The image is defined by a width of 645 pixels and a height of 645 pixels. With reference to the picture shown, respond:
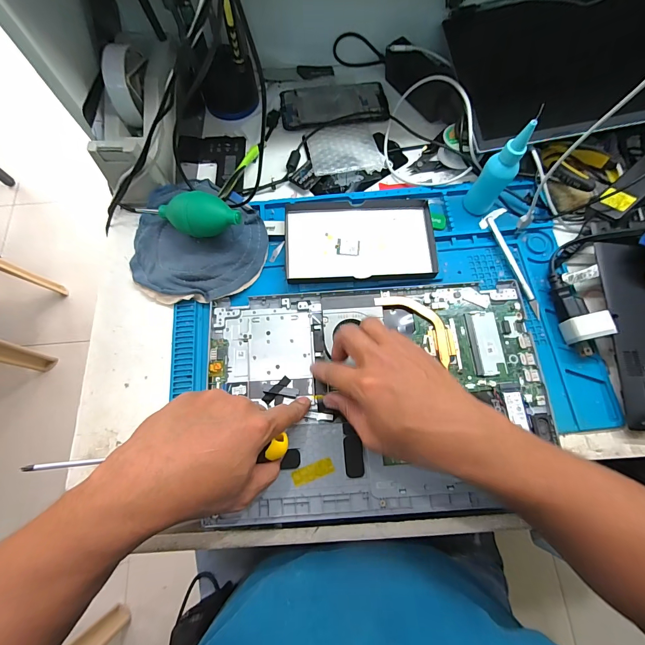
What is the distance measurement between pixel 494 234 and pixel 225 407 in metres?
0.374

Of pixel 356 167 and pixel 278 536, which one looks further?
pixel 356 167

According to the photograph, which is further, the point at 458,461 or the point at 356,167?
the point at 356,167

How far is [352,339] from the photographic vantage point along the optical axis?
29.5 centimetres

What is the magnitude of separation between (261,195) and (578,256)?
0.418m

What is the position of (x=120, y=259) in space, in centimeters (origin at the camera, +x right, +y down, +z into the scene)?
(-25.7, -8.0, 41.8)

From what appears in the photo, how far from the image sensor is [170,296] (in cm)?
39.2

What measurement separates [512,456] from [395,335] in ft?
0.416

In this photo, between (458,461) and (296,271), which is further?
(296,271)

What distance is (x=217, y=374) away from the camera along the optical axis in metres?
0.362

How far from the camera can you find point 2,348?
96.2cm

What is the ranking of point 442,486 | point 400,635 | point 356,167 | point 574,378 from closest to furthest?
1. point 400,635
2. point 442,486
3. point 574,378
4. point 356,167

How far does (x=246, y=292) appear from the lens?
1.297 ft

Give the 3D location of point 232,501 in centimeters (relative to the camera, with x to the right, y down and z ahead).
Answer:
(-6.7, 13.4, 24.6)

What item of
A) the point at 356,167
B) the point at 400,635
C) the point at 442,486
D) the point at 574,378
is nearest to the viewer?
the point at 400,635

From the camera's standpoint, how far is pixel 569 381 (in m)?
0.360

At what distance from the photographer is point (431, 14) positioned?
1.513 feet

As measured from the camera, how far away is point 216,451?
0.236m

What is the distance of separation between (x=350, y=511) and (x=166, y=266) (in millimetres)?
343

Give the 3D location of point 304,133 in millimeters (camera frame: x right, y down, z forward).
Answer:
(-26, -272, 474)

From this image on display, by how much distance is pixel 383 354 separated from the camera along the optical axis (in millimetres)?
276

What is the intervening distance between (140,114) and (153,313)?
23.7cm

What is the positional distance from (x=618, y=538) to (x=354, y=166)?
449 millimetres
